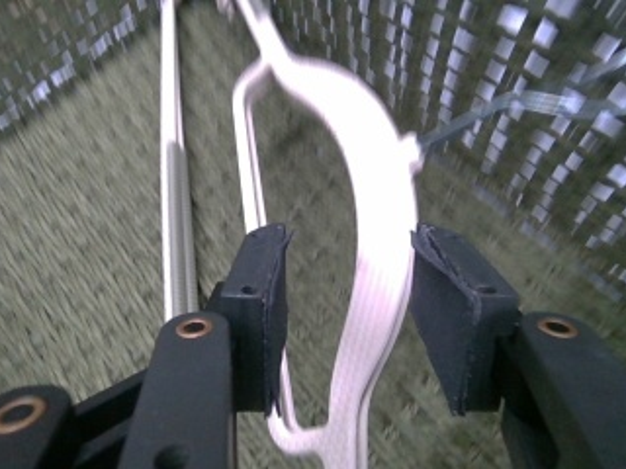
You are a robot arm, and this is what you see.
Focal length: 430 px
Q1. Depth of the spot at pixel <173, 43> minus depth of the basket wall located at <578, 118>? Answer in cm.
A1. 13.3 centimetres

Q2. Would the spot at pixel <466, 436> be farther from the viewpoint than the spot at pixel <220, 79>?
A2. no

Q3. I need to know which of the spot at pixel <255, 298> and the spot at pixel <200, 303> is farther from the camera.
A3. the spot at pixel <200, 303>

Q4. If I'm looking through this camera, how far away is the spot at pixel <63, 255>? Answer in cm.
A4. 23.2 centimetres

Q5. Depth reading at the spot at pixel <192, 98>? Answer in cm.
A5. 25.7 centimetres

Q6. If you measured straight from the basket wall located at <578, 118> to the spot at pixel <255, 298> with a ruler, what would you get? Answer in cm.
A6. 12.6 centimetres

